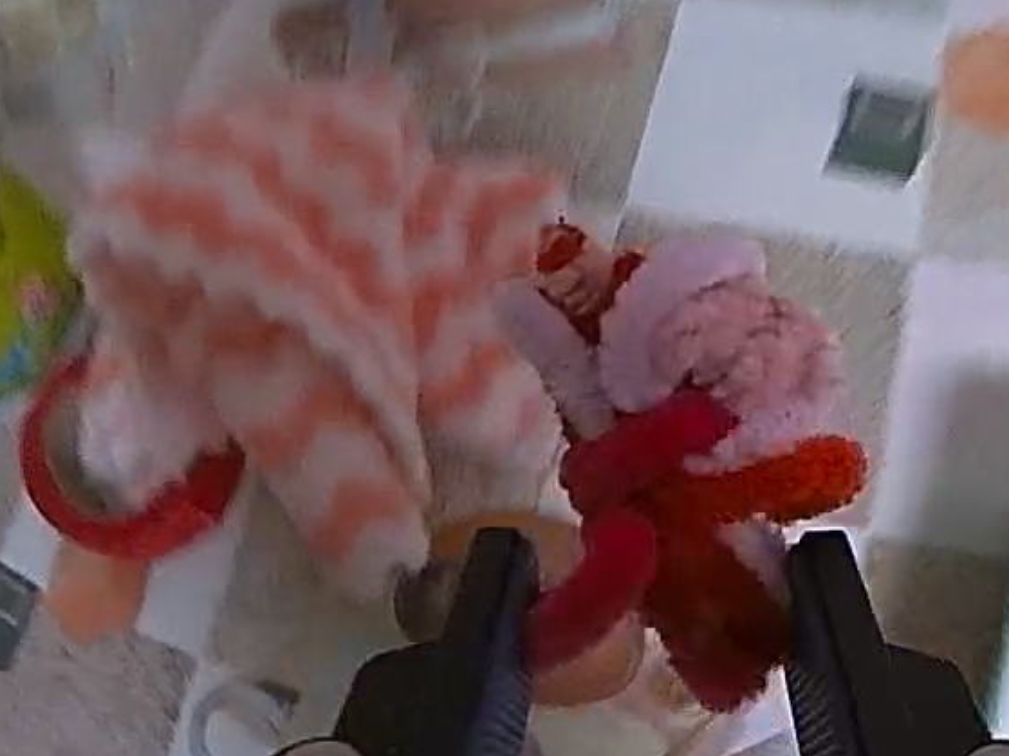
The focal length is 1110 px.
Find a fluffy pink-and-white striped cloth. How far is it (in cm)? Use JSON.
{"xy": [289, 262], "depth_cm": 18.9}
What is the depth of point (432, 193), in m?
0.232
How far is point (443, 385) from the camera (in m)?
0.218
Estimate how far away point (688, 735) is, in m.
0.203
